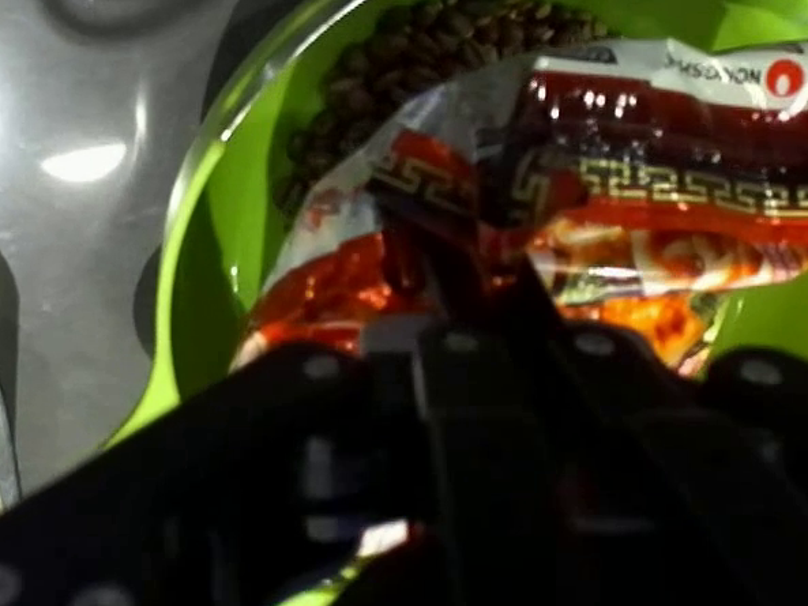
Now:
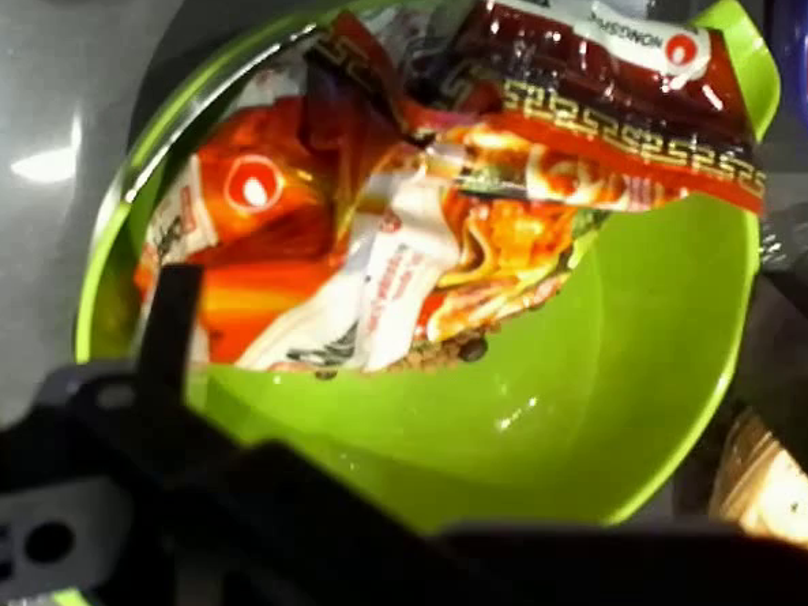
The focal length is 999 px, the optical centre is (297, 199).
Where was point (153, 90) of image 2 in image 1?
[233, 46]
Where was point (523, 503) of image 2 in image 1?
hidden
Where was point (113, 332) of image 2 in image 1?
[198, 289]
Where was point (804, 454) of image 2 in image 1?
on the gripper
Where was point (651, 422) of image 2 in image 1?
hidden
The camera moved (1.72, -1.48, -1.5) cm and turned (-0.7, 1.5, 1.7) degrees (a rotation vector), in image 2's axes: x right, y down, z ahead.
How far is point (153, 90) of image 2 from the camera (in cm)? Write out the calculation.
Same point in image 1: (233, 46)
Lens distortion: small
Corrected for the turn = (233, 46) rotated by (0.7, -1.5, -1.7) degrees = (202, 36)
Parallax in y = 36 - 90 = -54 px
Pixels from centre = 36 - 199 = -163 px
Depth = (focal length * move down - pixels from centre * move ahead) / parallax = (999 * (-1.48) - (-163) * (-1.5)) / (-54) = (-1478.52 - 244.5) / (-54) = -1723.02 / (-54) = 31.9 cm
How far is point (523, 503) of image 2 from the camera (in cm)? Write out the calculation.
Same point in image 1: hidden, so can't triangulate
Estimated depth ≈ 33.2 cm
